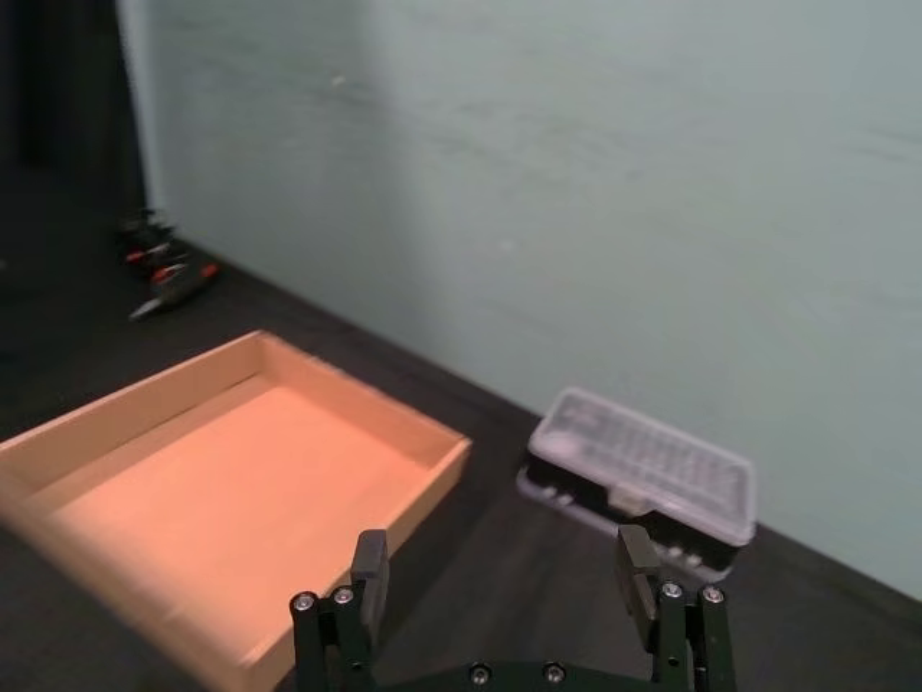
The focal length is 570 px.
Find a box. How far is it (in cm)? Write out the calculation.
Pixel: (212, 490)
Edge pixels: (111, 606), (312, 359)
Size in pixels = sqrt((312 - 111)^2 + (606 - 359)^2) = 318 px
True size ≈ 21.1 cm
Depth = focal length * true size / size in pixels = 570 * 21.1 / 318 = 37.8 cm
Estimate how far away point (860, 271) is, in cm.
57.4
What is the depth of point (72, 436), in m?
0.343
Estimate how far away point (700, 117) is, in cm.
60.1
